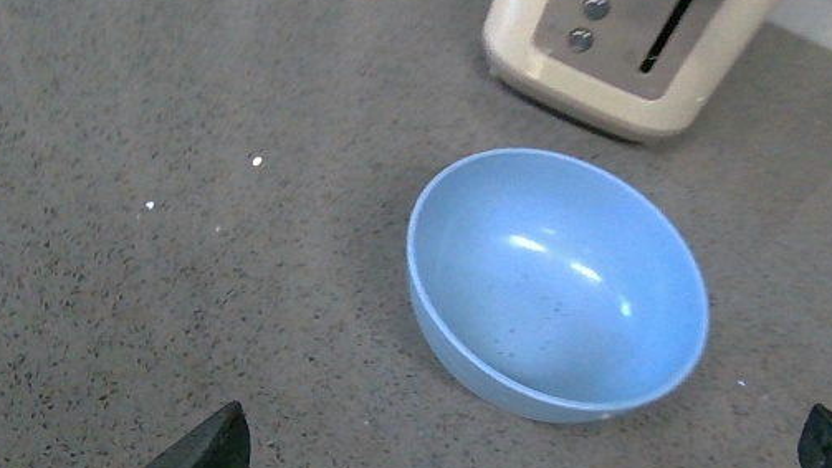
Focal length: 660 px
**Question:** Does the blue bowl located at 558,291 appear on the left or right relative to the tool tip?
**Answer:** Right.

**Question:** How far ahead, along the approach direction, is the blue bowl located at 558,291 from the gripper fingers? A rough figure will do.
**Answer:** Approx. 0.21 m.

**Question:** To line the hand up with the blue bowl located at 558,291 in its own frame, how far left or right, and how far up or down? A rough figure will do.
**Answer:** 0.04 m right, then 0.10 m down.

